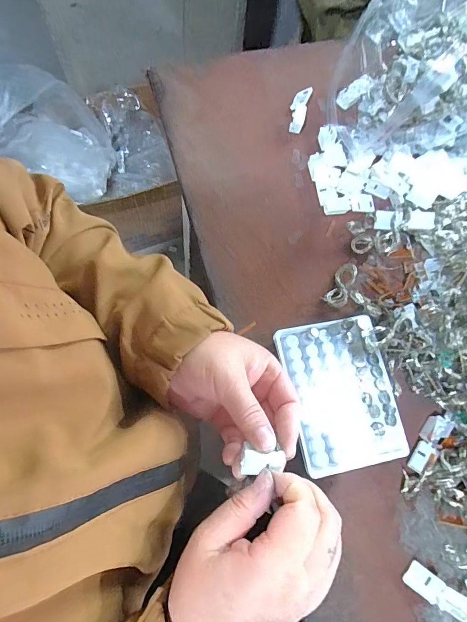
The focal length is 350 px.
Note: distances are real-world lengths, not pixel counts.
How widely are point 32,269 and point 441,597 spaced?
1.307 ft

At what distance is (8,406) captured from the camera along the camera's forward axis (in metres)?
0.182

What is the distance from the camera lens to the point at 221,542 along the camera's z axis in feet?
0.652

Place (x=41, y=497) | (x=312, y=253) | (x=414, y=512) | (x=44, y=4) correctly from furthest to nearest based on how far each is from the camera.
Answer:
(x=44, y=4) → (x=312, y=253) → (x=414, y=512) → (x=41, y=497)

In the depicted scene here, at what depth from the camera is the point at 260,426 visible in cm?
22.7

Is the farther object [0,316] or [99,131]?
[99,131]

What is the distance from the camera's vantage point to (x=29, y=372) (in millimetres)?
191

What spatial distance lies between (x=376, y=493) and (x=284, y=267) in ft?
0.756

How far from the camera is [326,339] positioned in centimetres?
33.3

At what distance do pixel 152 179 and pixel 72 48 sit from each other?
39.1 centimetres

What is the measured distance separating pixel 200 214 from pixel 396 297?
0.718 feet

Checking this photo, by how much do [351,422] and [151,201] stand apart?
0.756 metres

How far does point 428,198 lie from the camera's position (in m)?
0.382

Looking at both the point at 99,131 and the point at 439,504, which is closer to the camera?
the point at 439,504

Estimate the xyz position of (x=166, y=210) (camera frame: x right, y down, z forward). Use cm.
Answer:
(-18.0, -26.6, 95.1)

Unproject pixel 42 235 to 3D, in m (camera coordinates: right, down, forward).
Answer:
(-0.153, -0.060, 0.282)

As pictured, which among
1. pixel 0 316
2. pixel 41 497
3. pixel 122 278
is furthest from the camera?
pixel 122 278

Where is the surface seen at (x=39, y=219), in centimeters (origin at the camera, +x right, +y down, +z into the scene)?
(-15.4, -7.2, 28.0)

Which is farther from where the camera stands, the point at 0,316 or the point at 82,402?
the point at 82,402

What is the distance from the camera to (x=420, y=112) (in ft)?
1.229

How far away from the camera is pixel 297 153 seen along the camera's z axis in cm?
41.4

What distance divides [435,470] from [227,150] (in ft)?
1.277

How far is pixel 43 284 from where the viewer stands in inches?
8.58
